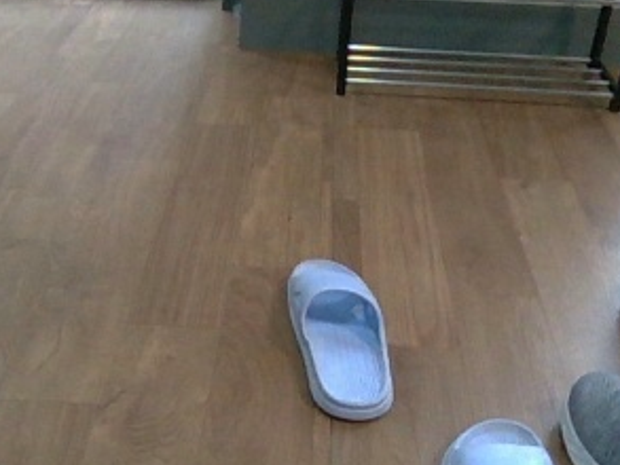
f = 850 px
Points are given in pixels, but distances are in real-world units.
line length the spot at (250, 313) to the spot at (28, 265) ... 293 mm.
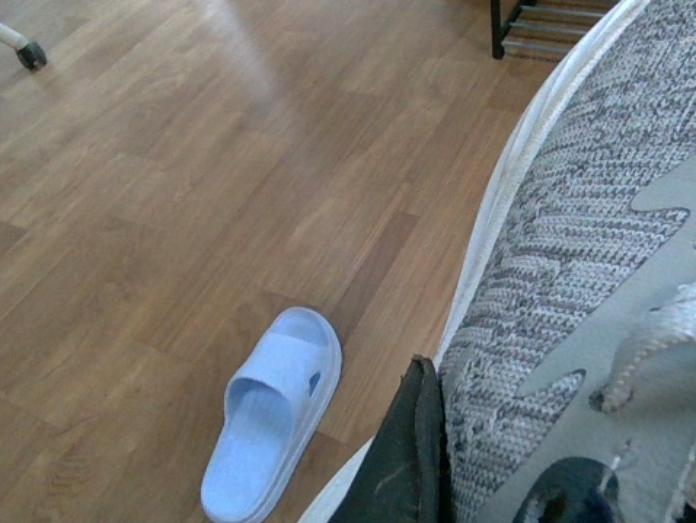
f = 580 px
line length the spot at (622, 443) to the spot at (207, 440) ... 613 mm.
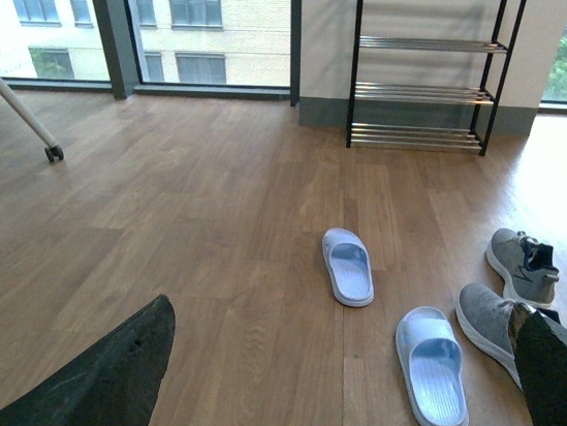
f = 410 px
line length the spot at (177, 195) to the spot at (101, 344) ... 1170 mm.
